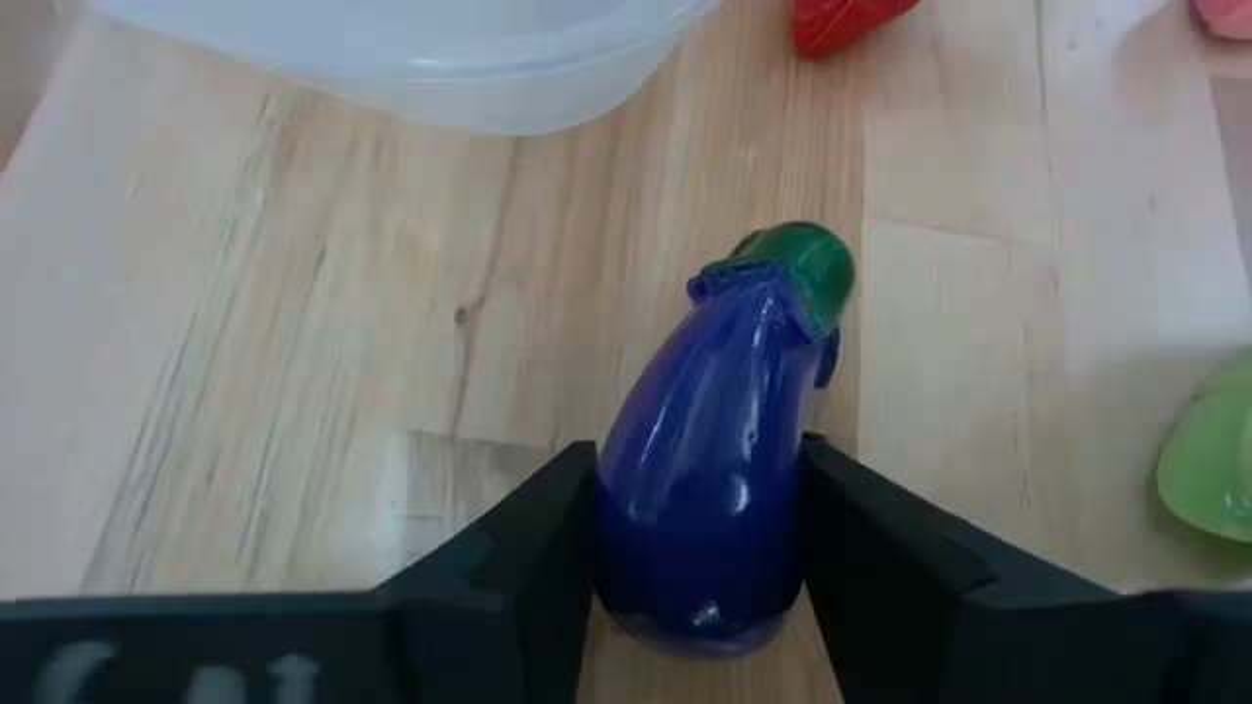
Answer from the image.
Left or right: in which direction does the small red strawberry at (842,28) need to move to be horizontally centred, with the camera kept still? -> Left
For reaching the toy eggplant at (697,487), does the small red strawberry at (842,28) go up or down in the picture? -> Down
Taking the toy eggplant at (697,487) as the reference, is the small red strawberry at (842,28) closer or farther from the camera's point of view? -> Farther
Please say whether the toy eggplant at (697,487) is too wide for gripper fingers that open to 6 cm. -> No
